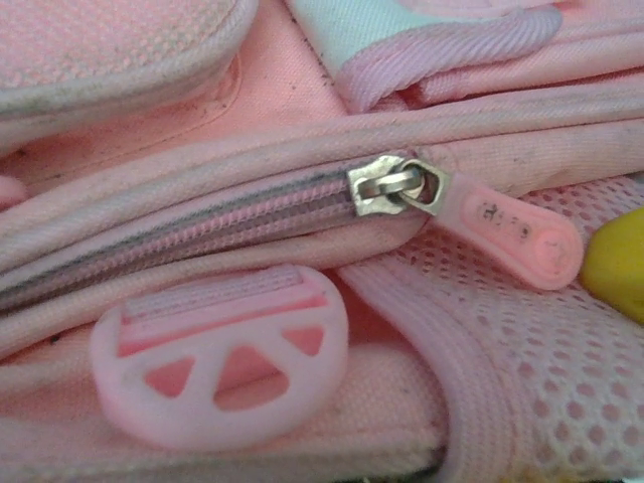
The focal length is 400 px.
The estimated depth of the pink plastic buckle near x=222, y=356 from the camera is 2.2 inches.
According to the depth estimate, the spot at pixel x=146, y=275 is 2.6 inches from the camera.
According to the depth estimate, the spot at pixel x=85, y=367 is 2.4 inches from the camera.
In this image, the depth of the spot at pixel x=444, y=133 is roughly 3.0 inches.
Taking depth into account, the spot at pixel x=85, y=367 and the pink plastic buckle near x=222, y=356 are 0.9 inches apart.
